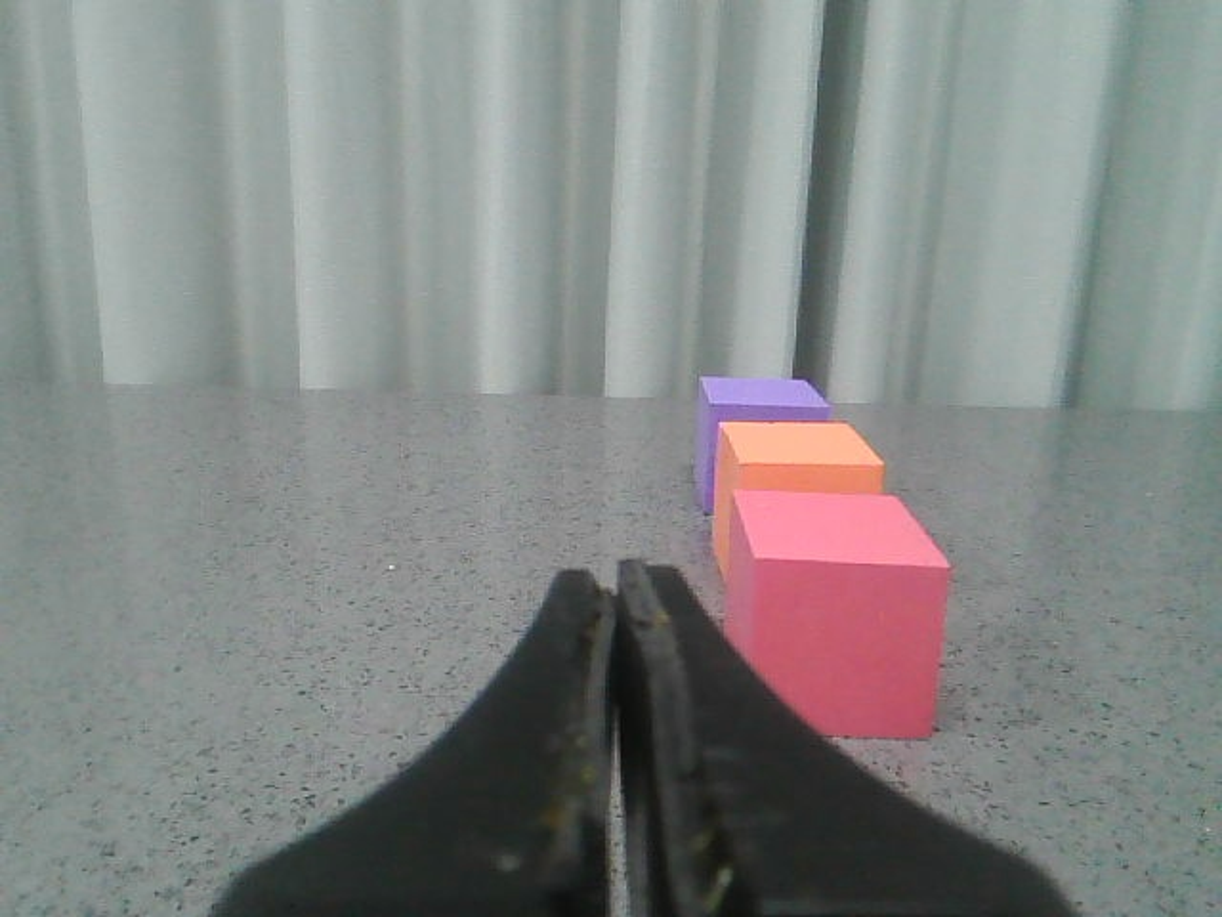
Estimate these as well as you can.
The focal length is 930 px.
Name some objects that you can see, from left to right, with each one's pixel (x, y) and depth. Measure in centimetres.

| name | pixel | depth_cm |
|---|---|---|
| purple block | [720, 398] | 48.2 |
| orange block | [808, 457] | 38.1 |
| red block | [837, 600] | 28.8 |
| white curtain | [944, 201] | 73.1 |

